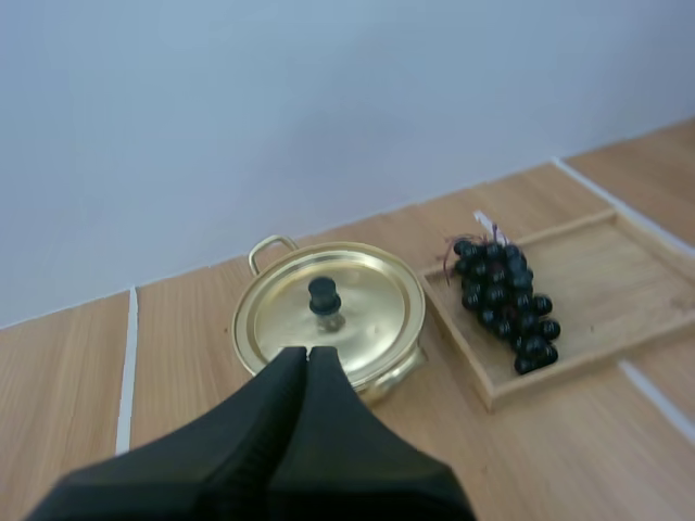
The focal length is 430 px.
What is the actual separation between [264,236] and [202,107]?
0.182m

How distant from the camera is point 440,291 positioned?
0.457m

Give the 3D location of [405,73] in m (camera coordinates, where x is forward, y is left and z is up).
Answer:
(0.470, -0.059, 0.202)

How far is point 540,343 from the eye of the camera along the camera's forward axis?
35.1 cm

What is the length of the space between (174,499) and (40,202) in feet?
1.640

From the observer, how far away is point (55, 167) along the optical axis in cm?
41.6

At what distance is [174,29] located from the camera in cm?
37.4

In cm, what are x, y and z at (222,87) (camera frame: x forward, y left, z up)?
(41.8, 13.0, 16.6)

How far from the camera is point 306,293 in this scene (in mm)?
390

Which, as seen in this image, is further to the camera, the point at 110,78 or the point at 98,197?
the point at 98,197

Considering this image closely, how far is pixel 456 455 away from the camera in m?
0.339

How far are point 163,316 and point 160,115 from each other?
0.226 meters

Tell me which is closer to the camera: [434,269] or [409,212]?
[434,269]

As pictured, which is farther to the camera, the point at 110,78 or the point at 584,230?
the point at 584,230

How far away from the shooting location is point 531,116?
1.855 feet

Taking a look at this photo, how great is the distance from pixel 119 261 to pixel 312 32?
0.344m

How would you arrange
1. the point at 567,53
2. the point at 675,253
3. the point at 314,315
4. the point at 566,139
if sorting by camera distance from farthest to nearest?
the point at 566,139 → the point at 567,53 → the point at 675,253 → the point at 314,315

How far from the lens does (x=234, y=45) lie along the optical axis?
397 millimetres

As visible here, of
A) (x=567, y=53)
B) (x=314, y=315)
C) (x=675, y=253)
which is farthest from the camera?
(x=567, y=53)

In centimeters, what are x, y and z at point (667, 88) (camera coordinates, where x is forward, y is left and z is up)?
(61.1, -45.8, 24.2)

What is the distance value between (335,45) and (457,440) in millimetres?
388

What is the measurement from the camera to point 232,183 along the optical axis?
1.610ft

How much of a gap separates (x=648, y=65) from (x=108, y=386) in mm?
779
